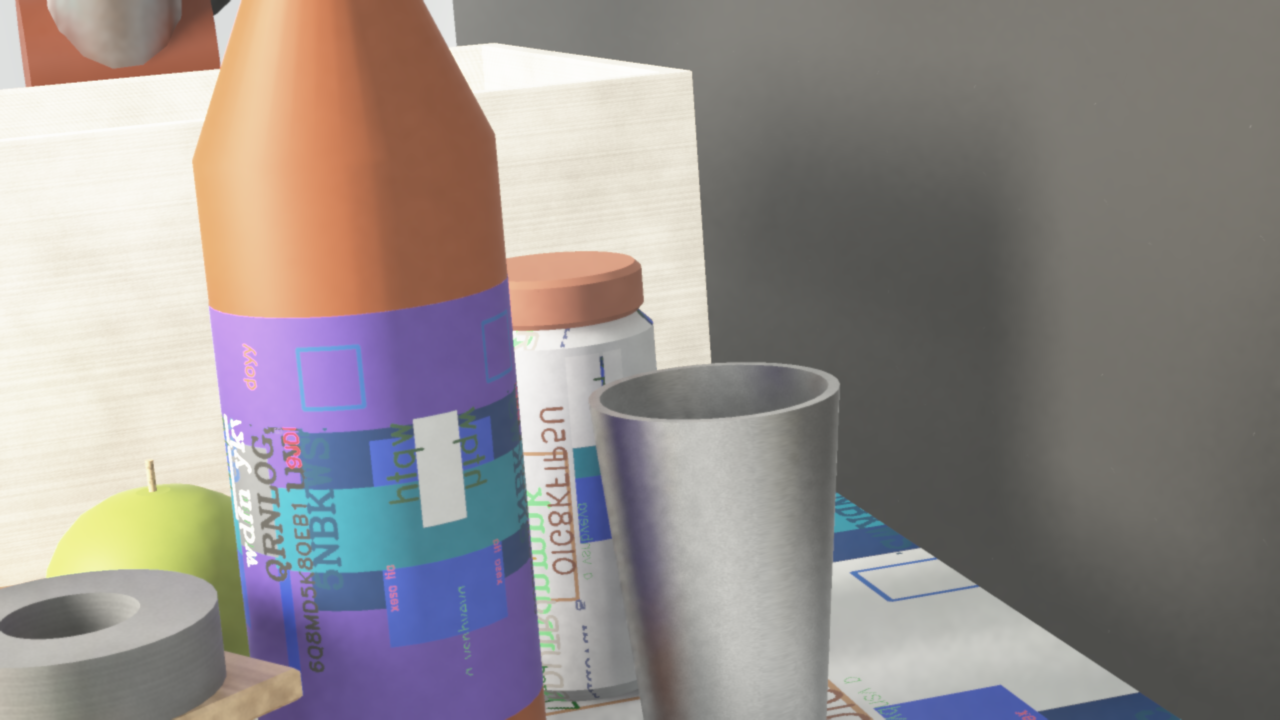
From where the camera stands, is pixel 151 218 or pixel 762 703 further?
pixel 151 218

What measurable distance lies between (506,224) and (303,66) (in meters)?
0.357

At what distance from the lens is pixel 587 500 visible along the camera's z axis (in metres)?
0.632

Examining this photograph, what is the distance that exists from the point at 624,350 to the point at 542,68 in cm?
42.7

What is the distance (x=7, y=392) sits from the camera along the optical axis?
2.614 ft

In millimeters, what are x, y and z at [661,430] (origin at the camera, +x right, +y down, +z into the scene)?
(5, 18, 532)

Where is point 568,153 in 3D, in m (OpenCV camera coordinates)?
(-0.029, -0.084, 0.855)

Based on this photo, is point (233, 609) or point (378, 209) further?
point (233, 609)

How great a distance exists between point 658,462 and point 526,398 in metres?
0.099

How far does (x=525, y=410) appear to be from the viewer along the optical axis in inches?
24.70

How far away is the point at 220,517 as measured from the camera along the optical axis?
65.7 centimetres

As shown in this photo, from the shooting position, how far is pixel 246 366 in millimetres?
511

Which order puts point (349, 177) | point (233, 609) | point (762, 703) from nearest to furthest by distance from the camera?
1. point (349, 177)
2. point (762, 703)
3. point (233, 609)

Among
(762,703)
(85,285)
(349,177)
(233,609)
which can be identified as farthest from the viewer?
(85,285)

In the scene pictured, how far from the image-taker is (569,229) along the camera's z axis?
861 mm

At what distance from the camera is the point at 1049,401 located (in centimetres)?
100.2

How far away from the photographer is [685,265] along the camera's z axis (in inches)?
34.68

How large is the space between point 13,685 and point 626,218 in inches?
17.80

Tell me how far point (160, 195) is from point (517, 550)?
32.7cm

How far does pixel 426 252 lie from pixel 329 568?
0.081 m

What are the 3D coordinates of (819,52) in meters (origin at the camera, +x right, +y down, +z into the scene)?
(0.105, -0.181, 1.232)

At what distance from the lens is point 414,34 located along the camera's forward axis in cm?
50.7

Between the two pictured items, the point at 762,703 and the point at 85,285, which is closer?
the point at 762,703
